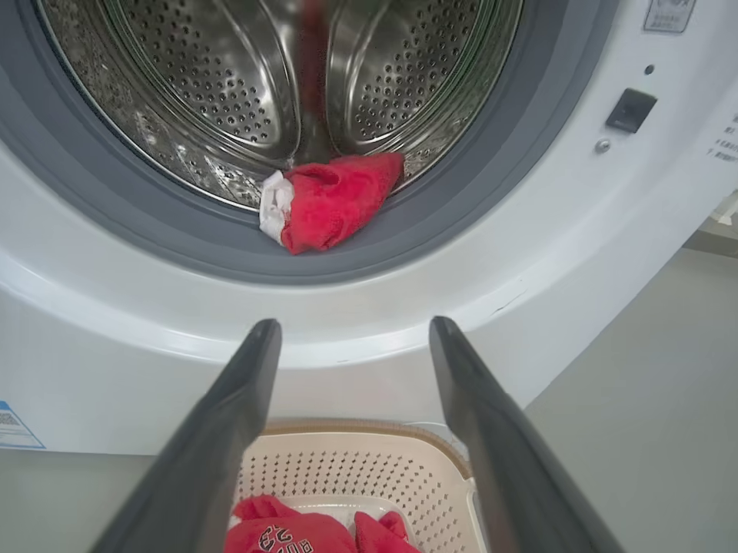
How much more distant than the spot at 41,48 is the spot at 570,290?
8.4 centimeters.
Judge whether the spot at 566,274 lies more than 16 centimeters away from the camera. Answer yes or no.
Yes.
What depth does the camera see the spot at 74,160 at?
21.0 centimeters.
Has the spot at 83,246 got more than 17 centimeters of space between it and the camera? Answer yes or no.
Yes.
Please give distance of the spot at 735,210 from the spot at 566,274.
177.8 centimeters.
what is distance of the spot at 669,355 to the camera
85.9 centimeters.
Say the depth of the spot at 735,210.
147.2 centimeters.
